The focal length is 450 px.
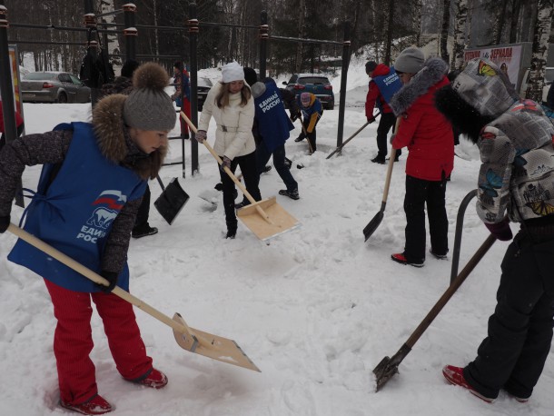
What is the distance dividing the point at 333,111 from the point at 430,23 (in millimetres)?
59147

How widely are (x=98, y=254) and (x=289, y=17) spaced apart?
3093 cm

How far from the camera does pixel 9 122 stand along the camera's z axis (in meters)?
4.72

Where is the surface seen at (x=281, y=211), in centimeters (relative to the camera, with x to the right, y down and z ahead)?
(4, 3, 430)

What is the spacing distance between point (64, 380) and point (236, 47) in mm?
33645

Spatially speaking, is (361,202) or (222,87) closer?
(222,87)

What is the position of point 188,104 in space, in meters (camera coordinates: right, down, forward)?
(-2.01, -2.33, 10.11)

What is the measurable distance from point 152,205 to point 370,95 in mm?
4052

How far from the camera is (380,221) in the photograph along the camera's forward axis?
14.3 feet

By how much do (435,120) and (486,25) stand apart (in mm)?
60160

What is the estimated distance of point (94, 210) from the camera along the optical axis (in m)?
2.04

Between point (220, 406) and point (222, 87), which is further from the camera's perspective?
point (222, 87)

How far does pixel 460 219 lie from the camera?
127 inches

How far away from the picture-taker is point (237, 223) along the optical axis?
15.7 feet

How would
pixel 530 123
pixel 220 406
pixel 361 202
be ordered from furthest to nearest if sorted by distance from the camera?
pixel 361 202 > pixel 220 406 > pixel 530 123

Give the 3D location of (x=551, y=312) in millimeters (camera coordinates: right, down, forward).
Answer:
(1321, 504, 2146)

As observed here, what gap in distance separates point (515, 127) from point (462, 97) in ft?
0.85

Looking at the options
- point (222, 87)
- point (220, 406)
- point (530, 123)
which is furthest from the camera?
point (222, 87)

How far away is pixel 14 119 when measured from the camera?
187 inches

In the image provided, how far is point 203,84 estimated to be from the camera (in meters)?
16.5

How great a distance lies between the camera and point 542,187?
1.93 m

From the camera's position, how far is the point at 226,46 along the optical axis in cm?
3431

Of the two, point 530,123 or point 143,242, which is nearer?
point 530,123
